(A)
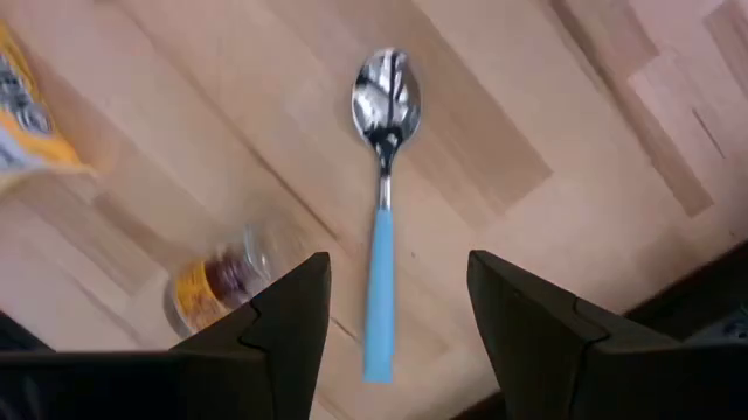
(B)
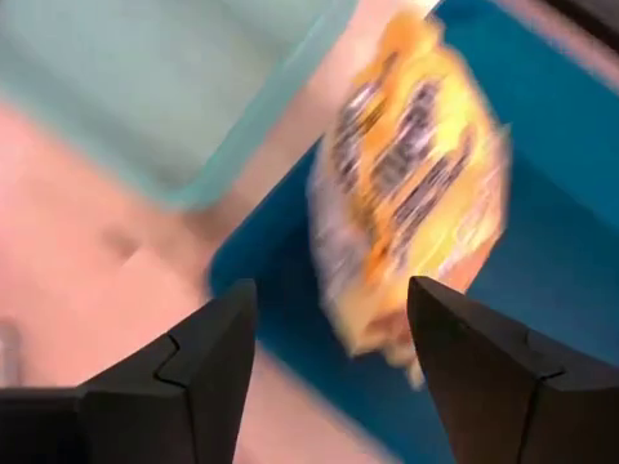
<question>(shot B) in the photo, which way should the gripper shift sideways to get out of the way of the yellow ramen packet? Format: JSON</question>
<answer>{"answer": "left"}</answer>
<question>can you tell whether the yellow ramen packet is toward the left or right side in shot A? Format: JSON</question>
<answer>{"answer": "left"}</answer>
